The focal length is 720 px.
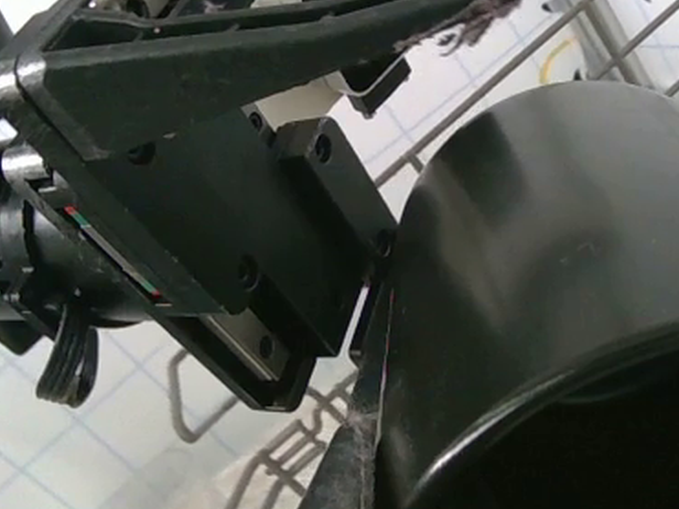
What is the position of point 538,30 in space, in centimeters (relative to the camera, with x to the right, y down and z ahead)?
(21.7, -24.4, 75.2)

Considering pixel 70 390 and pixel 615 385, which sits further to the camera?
pixel 70 390

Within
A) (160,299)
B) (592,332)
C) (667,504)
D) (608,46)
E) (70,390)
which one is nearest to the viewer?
(592,332)

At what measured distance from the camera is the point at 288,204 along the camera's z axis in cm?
19.0

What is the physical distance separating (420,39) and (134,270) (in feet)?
0.262

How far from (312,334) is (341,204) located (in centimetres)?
3.6

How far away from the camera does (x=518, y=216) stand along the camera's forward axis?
0.288 ft

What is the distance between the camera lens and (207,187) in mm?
157

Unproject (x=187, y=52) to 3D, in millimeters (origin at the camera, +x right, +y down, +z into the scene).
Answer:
(-23, -31, 110)

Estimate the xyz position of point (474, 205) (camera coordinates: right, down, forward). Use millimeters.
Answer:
(19, -7, 98)

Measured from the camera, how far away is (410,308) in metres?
0.092

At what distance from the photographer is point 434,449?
69mm

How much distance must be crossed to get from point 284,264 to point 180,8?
7.5cm

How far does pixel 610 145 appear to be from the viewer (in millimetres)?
95

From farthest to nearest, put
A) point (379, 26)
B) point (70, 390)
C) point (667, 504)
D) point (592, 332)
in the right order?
point (70, 390) → point (667, 504) → point (379, 26) → point (592, 332)

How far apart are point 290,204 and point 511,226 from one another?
0.110 m

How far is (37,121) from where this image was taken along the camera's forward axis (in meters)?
0.122

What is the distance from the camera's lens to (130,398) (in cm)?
73.6

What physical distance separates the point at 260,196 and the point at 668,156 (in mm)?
108

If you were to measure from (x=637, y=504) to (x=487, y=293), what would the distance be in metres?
0.078

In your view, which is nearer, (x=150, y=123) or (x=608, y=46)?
(x=150, y=123)

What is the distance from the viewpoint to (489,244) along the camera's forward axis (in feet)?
0.285

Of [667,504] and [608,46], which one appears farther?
[608,46]
